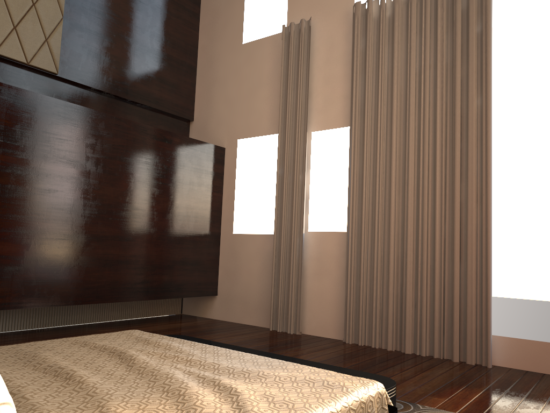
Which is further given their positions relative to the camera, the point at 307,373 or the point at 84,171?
the point at 84,171

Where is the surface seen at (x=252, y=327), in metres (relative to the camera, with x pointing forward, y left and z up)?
(5.14, 0.25, -1.31)

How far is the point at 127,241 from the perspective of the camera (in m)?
4.67

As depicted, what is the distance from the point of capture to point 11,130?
12.5 ft

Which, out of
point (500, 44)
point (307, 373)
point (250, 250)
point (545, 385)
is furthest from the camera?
point (250, 250)

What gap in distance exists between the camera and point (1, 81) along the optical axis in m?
4.39

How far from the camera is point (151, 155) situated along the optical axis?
4926 millimetres

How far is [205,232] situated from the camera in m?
5.53

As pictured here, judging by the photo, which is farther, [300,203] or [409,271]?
[300,203]

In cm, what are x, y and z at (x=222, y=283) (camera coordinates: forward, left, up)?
(564, 63, -91)

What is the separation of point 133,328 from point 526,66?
4.54 meters

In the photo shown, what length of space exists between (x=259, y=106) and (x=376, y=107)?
1542 millimetres

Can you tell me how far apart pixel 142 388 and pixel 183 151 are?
4.02 meters

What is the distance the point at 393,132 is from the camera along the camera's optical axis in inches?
173

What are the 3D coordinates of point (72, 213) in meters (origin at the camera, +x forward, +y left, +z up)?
(4.22, 1.79, -0.06)

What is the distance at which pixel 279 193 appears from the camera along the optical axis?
5186 mm

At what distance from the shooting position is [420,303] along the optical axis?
13.5 ft

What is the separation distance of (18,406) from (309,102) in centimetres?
435

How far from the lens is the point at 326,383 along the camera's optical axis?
5.28ft

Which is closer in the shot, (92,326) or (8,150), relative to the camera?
(8,150)

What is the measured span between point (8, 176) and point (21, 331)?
151cm

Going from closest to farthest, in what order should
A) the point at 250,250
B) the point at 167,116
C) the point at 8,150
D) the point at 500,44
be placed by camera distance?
the point at 8,150 < the point at 500,44 < the point at 250,250 < the point at 167,116

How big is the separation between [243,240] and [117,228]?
1.48 m
